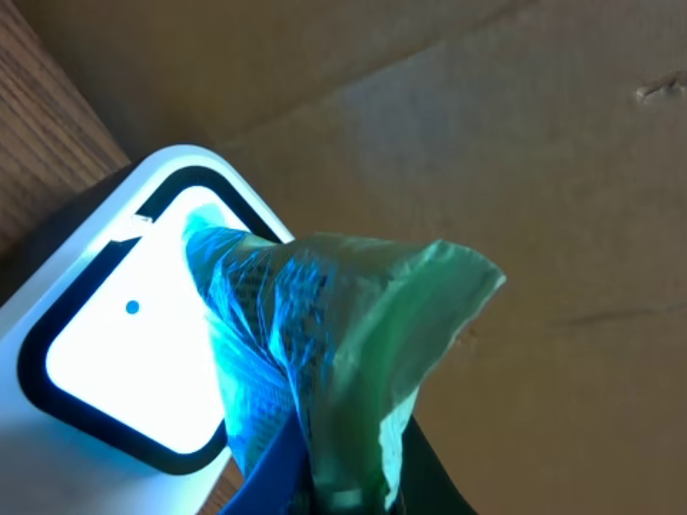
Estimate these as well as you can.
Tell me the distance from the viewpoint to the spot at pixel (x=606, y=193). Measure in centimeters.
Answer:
Around 17.6 centimeters.
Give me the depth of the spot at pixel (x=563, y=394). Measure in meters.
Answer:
Close to 0.236 meters.
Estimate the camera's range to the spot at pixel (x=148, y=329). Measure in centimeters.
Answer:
Roughly 13.3 centimeters.
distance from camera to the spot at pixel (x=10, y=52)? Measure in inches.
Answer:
It's 7.5 inches away.
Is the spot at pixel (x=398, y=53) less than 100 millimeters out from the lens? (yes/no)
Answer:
No
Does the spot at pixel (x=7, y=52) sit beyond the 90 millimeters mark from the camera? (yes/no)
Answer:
Yes
